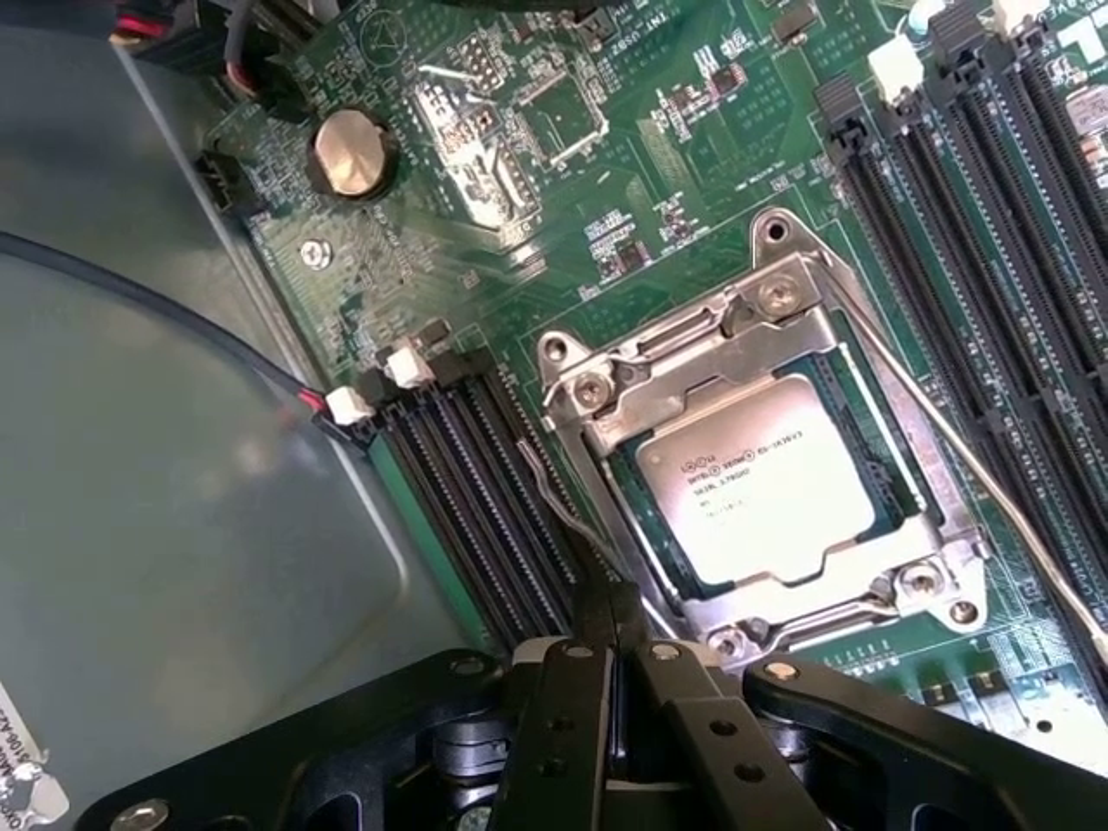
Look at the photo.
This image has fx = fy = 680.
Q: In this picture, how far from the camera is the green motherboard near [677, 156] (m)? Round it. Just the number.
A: 0.15
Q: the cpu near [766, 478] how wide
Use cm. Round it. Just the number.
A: 4
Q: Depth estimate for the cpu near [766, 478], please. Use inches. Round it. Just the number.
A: 6
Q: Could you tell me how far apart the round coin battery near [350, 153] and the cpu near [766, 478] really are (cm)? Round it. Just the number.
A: 13
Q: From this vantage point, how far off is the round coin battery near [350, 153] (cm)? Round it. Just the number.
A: 17
